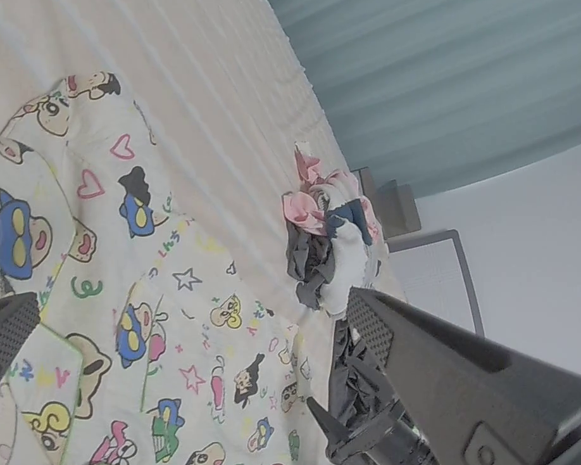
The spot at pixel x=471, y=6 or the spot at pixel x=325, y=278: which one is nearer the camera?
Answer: the spot at pixel x=325, y=278
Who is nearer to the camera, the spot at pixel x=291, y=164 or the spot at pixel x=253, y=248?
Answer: the spot at pixel x=253, y=248
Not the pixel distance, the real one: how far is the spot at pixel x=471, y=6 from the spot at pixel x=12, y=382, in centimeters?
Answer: 168.9cm
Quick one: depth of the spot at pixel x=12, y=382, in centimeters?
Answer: 13.1cm
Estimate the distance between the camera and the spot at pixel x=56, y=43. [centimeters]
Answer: 18.5cm
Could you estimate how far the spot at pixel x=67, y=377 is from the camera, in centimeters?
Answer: 16.0cm
